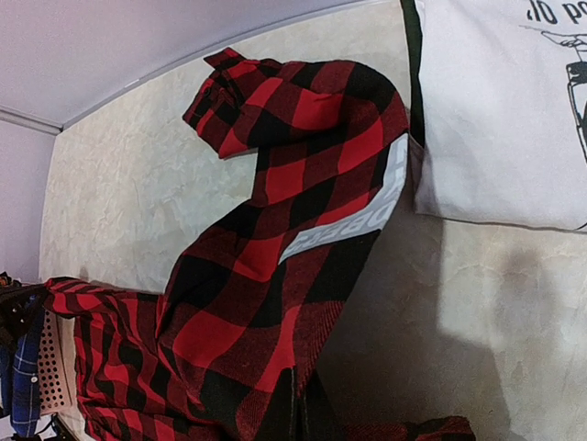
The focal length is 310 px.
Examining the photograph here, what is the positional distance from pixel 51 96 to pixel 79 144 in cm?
12.7

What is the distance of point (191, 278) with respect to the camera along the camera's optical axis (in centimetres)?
24.8

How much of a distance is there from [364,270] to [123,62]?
451mm

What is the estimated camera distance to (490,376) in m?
0.171

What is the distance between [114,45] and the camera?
34.4 cm

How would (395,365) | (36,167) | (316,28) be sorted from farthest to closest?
(36,167) > (316,28) > (395,365)

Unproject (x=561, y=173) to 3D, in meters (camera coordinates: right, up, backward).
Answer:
(0.162, 0.028, -0.141)

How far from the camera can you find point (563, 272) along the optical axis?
156 mm

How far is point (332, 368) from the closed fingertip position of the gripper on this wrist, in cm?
15.4

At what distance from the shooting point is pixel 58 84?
0.431 metres

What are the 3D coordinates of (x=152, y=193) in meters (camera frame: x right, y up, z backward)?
(-0.177, 0.032, -0.362)

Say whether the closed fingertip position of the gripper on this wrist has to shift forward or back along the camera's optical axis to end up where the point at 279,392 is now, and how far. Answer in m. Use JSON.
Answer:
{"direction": "back", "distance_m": 0.017}

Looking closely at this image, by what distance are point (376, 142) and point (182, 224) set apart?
0.736 ft

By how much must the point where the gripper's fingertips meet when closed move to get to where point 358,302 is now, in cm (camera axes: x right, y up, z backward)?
(4.6, -1.0, -13.4)

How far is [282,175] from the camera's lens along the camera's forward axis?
265mm

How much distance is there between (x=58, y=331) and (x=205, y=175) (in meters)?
0.526

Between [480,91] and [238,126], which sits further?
[238,126]

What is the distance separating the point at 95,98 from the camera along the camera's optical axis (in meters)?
0.502

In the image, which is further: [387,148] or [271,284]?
[271,284]

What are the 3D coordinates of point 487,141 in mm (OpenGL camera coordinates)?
(119, 49, -165)

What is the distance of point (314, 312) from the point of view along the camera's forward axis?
116mm

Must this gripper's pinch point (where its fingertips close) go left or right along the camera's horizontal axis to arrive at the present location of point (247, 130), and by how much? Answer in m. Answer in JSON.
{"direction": "left", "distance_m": 0.044}

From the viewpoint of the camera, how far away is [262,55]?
0.304 m

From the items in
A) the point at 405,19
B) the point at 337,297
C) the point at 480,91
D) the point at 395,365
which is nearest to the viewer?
the point at 337,297

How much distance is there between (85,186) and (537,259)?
0.631 meters

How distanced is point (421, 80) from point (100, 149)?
0.507 metres

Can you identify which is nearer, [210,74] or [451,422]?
[451,422]
